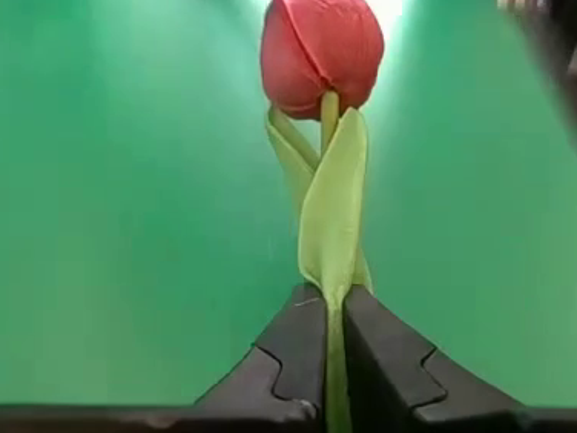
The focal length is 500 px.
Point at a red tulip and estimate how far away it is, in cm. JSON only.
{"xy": [323, 36], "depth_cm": 12.0}
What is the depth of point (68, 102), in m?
0.224
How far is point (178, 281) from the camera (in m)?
0.174
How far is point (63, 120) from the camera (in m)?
0.216
